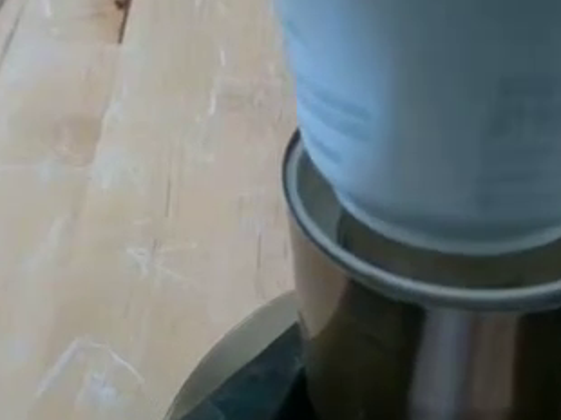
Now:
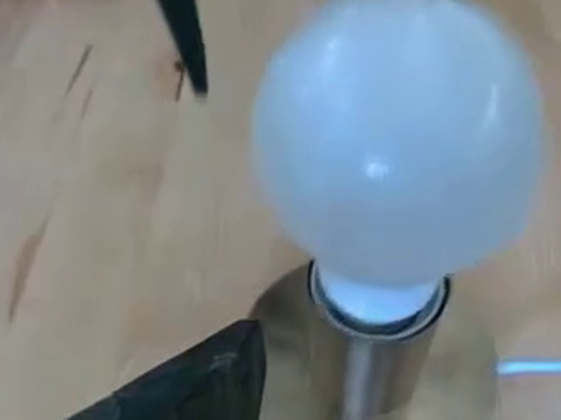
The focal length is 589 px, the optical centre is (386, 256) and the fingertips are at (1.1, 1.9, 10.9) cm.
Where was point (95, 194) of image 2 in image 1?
[12, 159]
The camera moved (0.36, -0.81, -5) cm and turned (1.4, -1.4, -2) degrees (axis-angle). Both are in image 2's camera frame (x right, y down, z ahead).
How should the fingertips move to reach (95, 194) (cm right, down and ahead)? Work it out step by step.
In image 1: (12, 159)
Lens distortion: small
Without the rotation = (12, 159) rotated by (-1.4, 1.4, 2) degrees = (37, 163)
Parallax in x = 37 - 95 = -58 px
Pixels from centre = 37 - 386 = -349 px
Depth = (focal length * move right - pixels from centre * move ahead) / parallax = (589 * 0.36 - (-349) * (-5)) / (-58) = (212.04 - 1745) / (-58) = -1532.96 / (-58) = 26.4 cm
Right of the camera ~ -13.2 cm
Down from the camera ~ -2.8 cm
From the fingertips = (right, down, depth) - fingertips = (-13.2, -2.8, 26.4) - (1.1, 1.9, 10.9) = (-14.3, -4.7, 15.5) cm
If I closed now, would that point be between the fingertips? no
